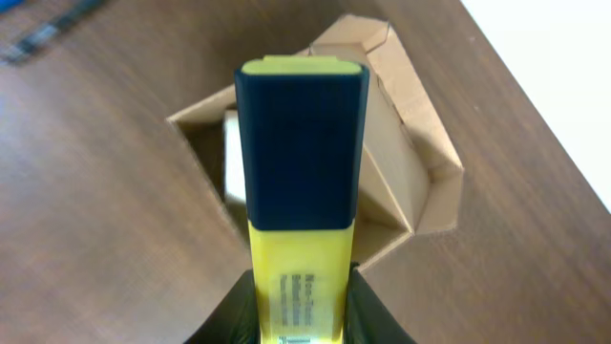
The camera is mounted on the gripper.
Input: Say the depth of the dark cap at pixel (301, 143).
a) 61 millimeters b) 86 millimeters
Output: a)
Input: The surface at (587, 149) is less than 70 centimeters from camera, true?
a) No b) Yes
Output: b)
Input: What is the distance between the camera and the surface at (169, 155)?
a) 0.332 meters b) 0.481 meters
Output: a)
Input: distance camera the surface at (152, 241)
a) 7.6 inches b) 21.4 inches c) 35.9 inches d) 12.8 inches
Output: d)
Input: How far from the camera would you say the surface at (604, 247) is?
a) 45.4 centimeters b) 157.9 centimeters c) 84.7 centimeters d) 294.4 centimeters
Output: a)
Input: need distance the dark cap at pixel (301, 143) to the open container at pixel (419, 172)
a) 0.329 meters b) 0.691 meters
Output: a)
